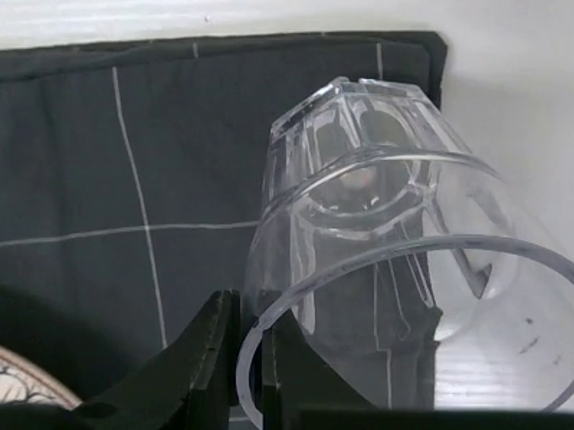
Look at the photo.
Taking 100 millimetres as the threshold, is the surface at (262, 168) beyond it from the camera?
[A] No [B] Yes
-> B
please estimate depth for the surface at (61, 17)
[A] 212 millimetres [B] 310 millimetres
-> A
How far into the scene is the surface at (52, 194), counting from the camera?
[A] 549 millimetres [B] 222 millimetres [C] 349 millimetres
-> B
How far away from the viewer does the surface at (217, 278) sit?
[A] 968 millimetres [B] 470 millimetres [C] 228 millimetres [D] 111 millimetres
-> C
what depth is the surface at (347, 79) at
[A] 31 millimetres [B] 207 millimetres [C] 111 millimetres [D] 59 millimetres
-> B
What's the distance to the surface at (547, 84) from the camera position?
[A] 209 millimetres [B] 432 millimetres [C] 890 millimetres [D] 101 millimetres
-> A
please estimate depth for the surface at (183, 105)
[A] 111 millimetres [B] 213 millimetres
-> B
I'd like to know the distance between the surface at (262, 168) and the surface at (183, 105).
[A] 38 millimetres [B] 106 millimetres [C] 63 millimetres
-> A
